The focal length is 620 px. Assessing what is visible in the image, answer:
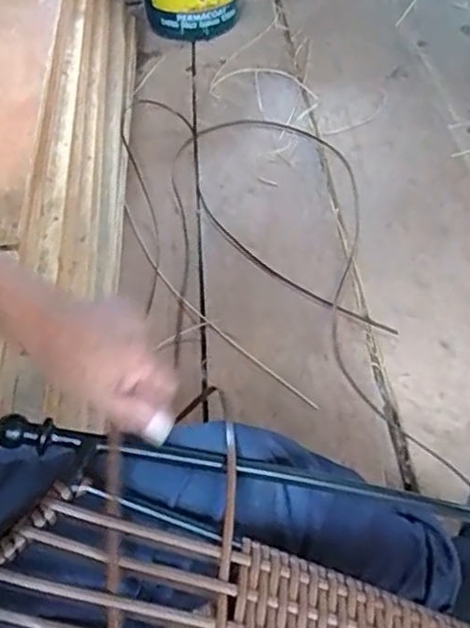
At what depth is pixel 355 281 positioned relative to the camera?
1.06 m

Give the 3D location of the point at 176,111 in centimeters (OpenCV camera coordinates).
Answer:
(-13.7, -47.2, 138.5)

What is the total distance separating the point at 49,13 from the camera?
106.1 centimetres

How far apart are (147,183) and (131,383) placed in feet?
2.84

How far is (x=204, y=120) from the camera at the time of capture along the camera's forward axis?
140.7 centimetres

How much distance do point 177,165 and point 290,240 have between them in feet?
1.12

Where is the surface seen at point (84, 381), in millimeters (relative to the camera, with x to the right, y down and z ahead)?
(-106, 45, 440)

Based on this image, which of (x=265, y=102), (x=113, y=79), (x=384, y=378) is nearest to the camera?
(x=384, y=378)

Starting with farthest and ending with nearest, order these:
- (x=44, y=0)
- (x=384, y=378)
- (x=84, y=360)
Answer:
1. (x=44, y=0)
2. (x=384, y=378)
3. (x=84, y=360)

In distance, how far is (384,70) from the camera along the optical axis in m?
1.47

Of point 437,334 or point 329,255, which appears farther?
point 329,255

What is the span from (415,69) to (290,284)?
30.92 inches

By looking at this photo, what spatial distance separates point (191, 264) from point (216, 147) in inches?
13.06

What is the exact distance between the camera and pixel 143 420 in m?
0.45

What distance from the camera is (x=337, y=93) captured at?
141.6cm

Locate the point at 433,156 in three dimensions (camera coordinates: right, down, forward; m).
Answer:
(0.413, -0.334, 1.276)

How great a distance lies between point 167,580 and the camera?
0.43m

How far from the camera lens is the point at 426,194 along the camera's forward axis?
118.6 centimetres

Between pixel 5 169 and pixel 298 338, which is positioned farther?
pixel 298 338

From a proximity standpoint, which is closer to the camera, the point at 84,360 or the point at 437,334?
the point at 84,360

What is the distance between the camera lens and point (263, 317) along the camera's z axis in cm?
103.0

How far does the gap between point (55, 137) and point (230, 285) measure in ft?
1.25

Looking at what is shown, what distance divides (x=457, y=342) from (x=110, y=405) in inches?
27.22
